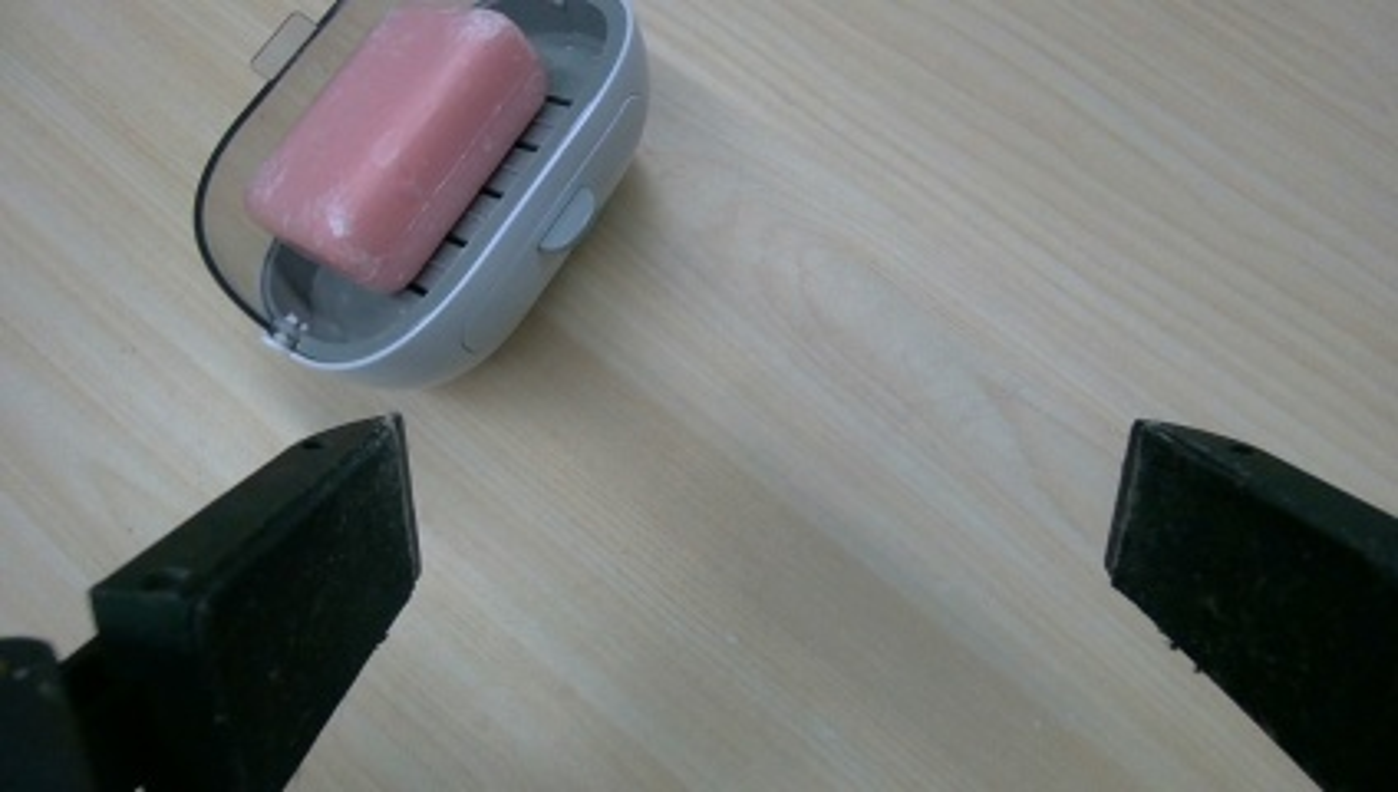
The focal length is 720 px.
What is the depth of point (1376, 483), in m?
0.220
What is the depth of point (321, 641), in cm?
7.1
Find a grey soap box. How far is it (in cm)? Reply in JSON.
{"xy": [400, 338], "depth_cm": 16.2}
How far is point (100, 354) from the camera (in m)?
0.228
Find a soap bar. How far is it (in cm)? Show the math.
Location: (377, 173)
Edge pixels: (329, 80), (477, 191)
Size in the image = √((477 − 329)² + (191 − 80)²) = 185 px
Physical size ≈ 4.7 cm
Depth = focal length × physical size / size in the image = 720 × 4.7 / 185 = 18.3 cm
